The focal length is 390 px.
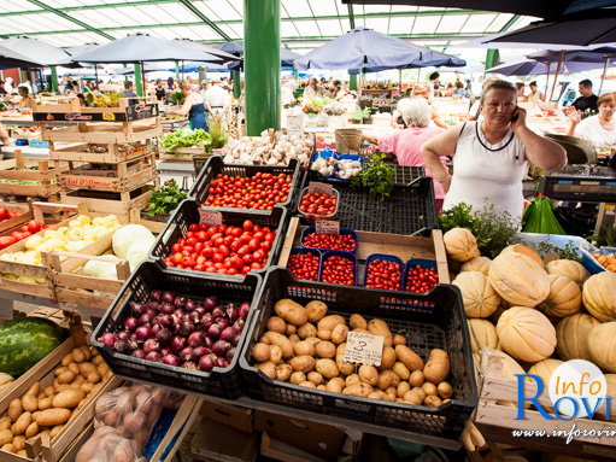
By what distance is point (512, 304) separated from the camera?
193 cm

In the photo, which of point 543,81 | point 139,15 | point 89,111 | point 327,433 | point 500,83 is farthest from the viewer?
point 543,81

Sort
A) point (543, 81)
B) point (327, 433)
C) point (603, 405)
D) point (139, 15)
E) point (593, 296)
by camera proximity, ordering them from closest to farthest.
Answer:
1. point (603, 405)
2. point (593, 296)
3. point (327, 433)
4. point (139, 15)
5. point (543, 81)

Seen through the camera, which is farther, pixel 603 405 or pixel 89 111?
pixel 89 111

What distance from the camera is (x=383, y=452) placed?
7.30 ft

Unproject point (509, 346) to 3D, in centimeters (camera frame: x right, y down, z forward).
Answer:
(84, 49, 172)

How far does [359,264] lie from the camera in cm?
240

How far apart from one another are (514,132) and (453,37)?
19.2 meters

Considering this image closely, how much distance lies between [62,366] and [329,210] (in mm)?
2031

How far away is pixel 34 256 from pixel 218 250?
1.37 meters

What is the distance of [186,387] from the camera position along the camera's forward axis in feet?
5.62

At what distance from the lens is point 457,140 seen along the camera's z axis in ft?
10.6

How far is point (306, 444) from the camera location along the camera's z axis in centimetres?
232

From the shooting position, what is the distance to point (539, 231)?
10.6ft

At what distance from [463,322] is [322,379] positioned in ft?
2.10

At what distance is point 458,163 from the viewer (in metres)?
3.19

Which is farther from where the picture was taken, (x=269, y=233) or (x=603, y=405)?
(x=269, y=233)

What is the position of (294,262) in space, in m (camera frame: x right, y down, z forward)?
(-0.08, 0.18, 2.27)

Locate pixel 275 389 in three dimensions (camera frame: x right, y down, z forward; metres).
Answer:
(-0.14, 0.64, 1.58)

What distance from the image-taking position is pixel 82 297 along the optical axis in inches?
89.6

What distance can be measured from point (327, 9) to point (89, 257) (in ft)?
51.8

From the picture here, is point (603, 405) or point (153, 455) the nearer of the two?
point (603, 405)

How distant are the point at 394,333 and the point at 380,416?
487 mm
